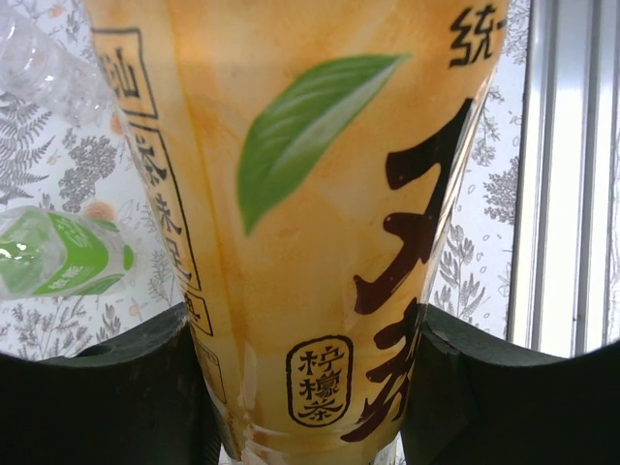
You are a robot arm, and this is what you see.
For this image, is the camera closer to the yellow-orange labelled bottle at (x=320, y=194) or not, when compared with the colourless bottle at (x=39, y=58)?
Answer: yep
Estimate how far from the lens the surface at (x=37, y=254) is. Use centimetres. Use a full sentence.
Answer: Seen from the camera, the surface at (x=37, y=254) lies at a depth of 25.2 centimetres.
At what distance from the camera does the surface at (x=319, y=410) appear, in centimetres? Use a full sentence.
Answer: Along the camera's viewing axis, the surface at (x=319, y=410) is 8.3 centimetres out.
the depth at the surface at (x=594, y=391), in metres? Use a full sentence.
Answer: The surface at (x=594, y=391) sits 0.045 metres from the camera.
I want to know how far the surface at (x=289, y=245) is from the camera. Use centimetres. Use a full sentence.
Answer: The surface at (x=289, y=245) lies at roughly 6.0 centimetres from the camera.
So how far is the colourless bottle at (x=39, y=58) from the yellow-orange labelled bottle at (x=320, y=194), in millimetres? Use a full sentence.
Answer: The colourless bottle at (x=39, y=58) and the yellow-orange labelled bottle at (x=320, y=194) sit about 454 millimetres from each other.
